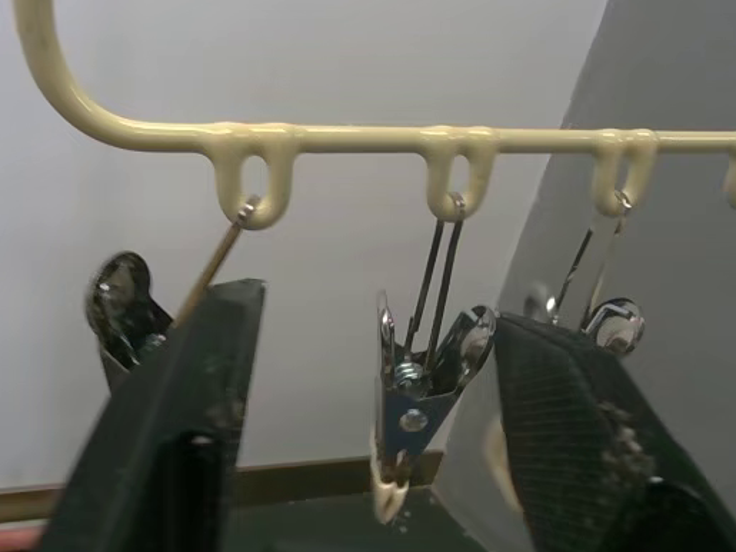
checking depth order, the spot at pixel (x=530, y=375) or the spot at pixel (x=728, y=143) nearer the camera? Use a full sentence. Between the spot at pixel (x=530, y=375) and the spot at pixel (x=728, y=143), the one that comes first in depth is the spot at pixel (x=530, y=375).
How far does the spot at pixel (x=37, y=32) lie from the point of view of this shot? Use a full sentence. The distance between the lens and the spot at pixel (x=37, y=32) is 0.096 meters.
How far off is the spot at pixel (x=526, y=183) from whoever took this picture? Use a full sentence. The picture puts the spot at pixel (x=526, y=183) at a depth of 0.966 meters.
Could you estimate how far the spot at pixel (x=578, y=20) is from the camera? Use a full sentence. The picture puts the spot at pixel (x=578, y=20) at a depth of 0.869 meters.
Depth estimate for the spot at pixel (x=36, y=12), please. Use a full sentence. From the lens, the spot at pixel (x=36, y=12) is about 0.093 meters away.
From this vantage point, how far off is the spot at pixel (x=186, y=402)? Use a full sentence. From where the picture was taken, the spot at pixel (x=186, y=402) is about 0.064 meters away.
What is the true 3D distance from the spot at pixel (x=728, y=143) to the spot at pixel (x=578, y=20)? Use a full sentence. A string stretched from the spot at pixel (x=728, y=143) to the spot at pixel (x=578, y=20) would measure 0.786 meters.
